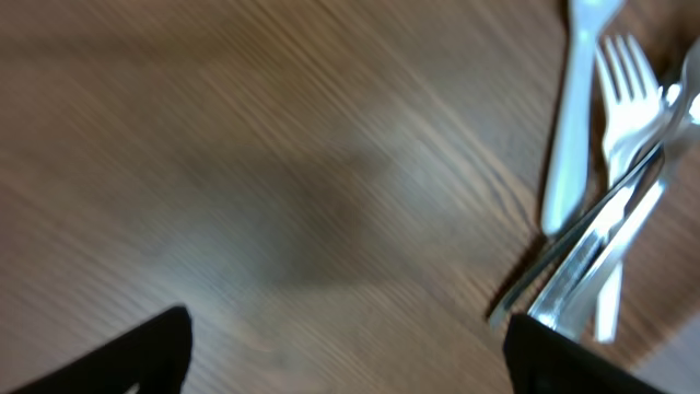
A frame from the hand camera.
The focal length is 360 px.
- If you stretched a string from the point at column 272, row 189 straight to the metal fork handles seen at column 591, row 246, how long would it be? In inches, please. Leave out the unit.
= 6.9
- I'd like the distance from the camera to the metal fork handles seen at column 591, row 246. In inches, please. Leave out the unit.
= 7.6
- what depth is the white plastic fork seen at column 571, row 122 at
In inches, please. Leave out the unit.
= 7.1
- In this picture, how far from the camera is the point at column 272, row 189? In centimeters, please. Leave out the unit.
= 18.2
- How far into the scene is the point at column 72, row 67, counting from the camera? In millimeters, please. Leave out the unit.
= 165
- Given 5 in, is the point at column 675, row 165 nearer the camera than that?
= no
